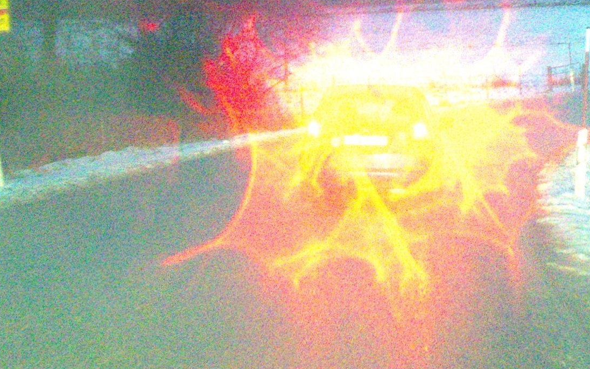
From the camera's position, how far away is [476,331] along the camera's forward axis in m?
11.8

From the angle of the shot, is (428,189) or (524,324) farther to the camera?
(428,189)

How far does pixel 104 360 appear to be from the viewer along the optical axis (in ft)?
34.6

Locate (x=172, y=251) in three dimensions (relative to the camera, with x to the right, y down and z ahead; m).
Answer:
(-1.11, 0.61, 16.85)

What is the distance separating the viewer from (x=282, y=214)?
21672mm

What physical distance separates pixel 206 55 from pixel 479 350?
32967 mm

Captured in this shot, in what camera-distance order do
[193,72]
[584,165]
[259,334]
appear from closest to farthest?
[259,334], [584,165], [193,72]

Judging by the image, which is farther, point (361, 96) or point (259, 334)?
point (361, 96)

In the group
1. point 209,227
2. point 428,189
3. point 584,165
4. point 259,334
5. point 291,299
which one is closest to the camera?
point 259,334

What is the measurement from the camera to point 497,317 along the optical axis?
12.8 meters

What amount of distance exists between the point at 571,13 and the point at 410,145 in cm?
373

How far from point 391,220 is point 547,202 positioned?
303 centimetres

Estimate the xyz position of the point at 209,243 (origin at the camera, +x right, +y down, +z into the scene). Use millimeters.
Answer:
(-816, 559, 17746)

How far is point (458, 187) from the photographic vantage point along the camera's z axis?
70.4 feet

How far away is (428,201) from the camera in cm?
2176

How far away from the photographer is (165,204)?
2230cm

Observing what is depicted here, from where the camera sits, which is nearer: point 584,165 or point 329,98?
point 329,98

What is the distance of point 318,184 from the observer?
2168 cm

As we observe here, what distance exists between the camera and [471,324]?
1227 cm

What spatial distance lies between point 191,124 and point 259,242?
2535 cm

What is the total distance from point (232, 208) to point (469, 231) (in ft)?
13.2

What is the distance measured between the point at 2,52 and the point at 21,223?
2.30m

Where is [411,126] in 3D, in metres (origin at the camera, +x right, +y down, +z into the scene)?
(1.37, -0.67, 21.66)
